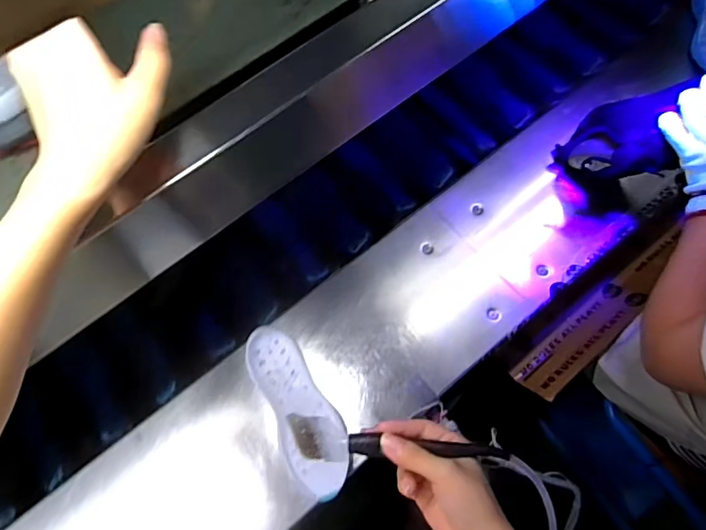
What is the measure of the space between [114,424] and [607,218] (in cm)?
81.6

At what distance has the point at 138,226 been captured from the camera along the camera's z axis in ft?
2.435

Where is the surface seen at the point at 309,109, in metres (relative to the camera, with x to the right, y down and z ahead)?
(-0.070, -0.252, 0.828)

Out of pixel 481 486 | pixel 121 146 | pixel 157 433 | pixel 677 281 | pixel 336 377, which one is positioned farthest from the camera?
pixel 336 377

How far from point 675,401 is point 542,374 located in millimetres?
190

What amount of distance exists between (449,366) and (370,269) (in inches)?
7.51

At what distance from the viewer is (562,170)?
83.0 centimetres

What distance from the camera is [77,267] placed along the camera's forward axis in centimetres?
68.0

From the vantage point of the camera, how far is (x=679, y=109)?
662 millimetres

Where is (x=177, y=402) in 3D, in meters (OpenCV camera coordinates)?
(-0.248, 0.193, 0.718)

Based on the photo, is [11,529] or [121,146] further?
[11,529]

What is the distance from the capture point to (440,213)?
2.657 feet

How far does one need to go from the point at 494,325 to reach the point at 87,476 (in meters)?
0.601

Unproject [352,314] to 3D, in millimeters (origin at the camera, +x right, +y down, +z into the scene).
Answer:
(-1, 75, 779)

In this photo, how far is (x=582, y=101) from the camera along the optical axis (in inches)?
35.98

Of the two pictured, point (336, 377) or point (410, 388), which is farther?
point (336, 377)

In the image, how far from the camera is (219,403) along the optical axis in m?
0.711

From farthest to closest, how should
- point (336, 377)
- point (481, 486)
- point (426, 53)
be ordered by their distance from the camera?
point (336, 377)
point (426, 53)
point (481, 486)

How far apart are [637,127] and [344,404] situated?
71.5cm

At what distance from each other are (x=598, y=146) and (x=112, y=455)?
0.833 m

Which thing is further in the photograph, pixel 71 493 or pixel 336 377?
pixel 336 377

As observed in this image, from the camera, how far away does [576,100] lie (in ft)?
3.019

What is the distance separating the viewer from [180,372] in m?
0.768
